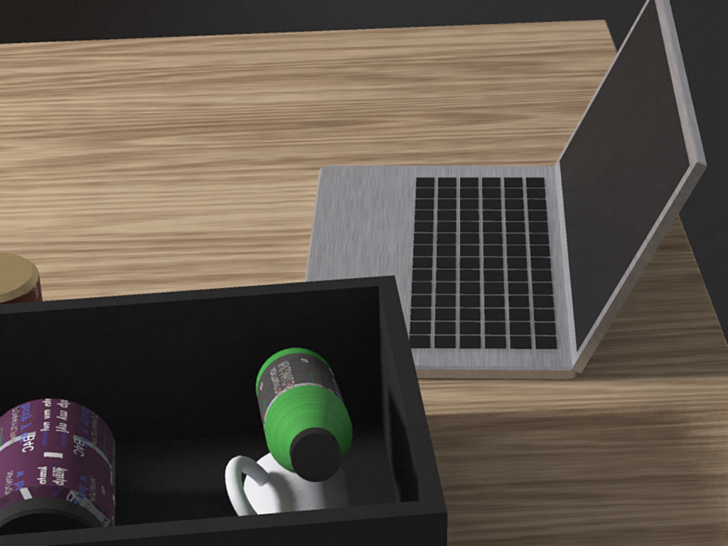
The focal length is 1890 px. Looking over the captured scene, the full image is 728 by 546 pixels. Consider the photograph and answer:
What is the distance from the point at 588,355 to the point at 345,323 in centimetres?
19.7

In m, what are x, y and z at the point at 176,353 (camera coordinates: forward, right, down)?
(1.310, -0.130, 0.056)

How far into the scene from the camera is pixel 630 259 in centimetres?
135.9

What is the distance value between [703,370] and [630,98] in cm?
23.7

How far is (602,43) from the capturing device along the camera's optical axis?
1.901 meters

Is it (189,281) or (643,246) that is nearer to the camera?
(643,246)

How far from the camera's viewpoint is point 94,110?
179.8 centimetres

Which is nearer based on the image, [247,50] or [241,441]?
[241,441]

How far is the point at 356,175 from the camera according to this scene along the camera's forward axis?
5.428 feet

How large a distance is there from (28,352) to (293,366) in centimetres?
19.9

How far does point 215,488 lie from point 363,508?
0.759ft

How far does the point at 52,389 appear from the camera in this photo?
1.315 metres

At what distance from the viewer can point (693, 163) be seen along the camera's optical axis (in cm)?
130.8

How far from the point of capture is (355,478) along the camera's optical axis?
1.306 metres

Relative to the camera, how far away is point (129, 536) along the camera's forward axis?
107.7 centimetres

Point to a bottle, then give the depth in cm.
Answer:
[303, 414], 113.9 cm

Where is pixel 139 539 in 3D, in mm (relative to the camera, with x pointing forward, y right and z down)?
(1076, -128, 152)

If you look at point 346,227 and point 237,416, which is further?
point 346,227
